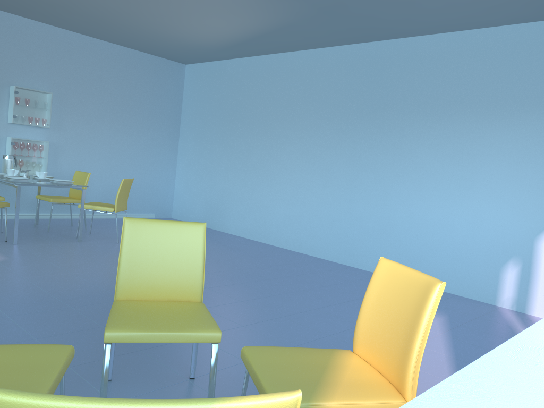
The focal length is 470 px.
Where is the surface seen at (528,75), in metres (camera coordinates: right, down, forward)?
(2.25, -1.12, 4.13)

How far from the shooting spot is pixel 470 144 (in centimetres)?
437

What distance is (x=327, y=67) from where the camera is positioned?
5.64m

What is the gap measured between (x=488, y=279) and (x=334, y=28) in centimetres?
290

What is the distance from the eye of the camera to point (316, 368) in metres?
1.41

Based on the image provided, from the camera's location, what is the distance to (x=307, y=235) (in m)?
5.64

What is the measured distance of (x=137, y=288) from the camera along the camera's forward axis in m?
1.92

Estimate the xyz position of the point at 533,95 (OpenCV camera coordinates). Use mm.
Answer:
(2263, -935, 4075)

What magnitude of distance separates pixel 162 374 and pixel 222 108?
5.26 meters

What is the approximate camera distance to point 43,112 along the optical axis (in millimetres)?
5947

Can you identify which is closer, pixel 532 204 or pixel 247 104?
pixel 532 204

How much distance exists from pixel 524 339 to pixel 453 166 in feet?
12.8

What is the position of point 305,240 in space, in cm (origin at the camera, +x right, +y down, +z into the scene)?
(40, 44, 566)

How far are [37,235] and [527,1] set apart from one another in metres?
5.12

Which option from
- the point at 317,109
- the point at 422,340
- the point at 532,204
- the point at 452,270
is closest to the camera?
the point at 422,340

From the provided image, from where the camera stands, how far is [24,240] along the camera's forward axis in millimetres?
4707

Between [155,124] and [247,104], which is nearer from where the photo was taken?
[247,104]

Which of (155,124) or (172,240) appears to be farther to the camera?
(155,124)

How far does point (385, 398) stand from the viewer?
127 centimetres

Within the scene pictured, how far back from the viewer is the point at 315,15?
4.60m

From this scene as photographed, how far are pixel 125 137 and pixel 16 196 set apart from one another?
2.73 meters

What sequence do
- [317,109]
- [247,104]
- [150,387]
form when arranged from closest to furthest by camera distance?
[150,387]
[317,109]
[247,104]

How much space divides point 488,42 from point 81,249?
4.33m
